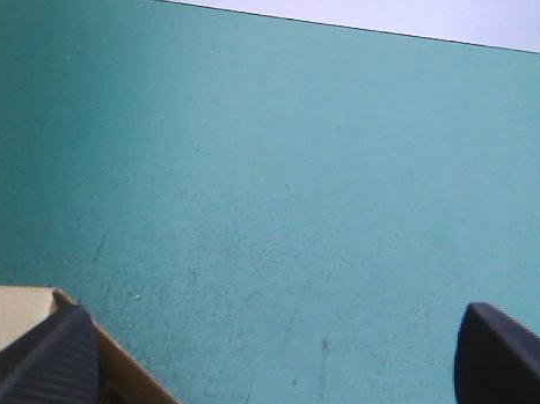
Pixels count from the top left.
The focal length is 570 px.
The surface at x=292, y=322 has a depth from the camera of 0.458 m.
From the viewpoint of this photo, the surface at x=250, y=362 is 0.437 m away.
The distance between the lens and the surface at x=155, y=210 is 0.488 m.
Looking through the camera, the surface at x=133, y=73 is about 0.559 m away.
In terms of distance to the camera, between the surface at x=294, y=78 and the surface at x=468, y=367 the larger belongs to the surface at x=294, y=78.
